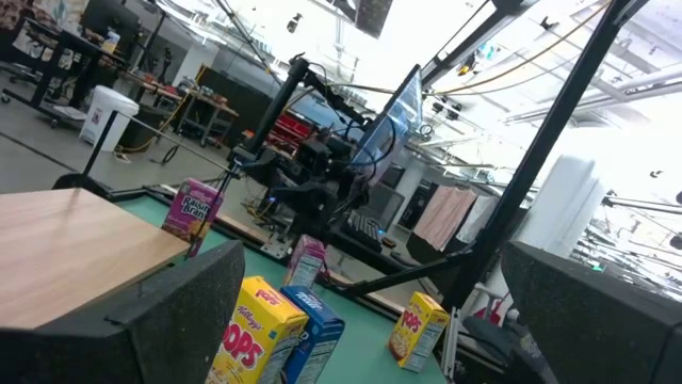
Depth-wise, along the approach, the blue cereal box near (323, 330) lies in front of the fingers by 7.0 inches.
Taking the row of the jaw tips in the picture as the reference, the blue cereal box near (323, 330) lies below it.
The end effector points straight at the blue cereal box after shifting 1.2 inches to the left and 7.3 inches down.
